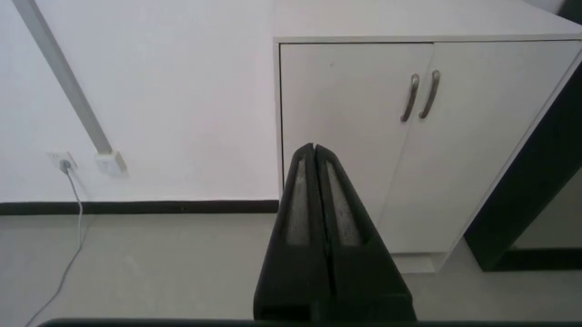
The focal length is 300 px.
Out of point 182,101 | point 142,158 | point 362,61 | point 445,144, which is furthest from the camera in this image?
point 142,158

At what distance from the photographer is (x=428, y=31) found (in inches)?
21.21

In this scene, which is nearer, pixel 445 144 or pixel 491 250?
pixel 445 144

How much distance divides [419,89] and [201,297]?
97.3 centimetres

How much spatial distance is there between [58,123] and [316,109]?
928 millimetres

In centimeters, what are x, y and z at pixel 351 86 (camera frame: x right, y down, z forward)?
(12.1, -15.6, 58.2)

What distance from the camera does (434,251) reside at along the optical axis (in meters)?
1.015

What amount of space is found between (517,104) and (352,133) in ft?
1.157

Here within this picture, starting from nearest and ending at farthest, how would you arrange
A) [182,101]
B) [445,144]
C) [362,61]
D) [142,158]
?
[362,61] → [445,144] → [182,101] → [142,158]

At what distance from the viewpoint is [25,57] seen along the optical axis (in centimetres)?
85.9

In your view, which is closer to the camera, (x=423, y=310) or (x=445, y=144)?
(x=445, y=144)

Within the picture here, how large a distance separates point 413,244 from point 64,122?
1.243 metres

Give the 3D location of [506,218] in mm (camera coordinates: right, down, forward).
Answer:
(728, 174, 992)

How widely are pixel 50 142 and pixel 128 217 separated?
1.379ft

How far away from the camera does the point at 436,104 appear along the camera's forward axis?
0.620m

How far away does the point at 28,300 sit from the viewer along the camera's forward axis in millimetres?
1064

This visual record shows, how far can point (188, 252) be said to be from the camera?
3.887ft

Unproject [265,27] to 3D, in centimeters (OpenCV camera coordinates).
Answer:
(-6.5, -37.2, 79.4)

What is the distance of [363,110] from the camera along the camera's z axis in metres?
0.620

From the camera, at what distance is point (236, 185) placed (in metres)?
1.218

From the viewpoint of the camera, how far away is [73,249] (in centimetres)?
120.0

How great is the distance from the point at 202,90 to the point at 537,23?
2.755 ft

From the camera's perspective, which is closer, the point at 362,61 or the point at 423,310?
the point at 362,61
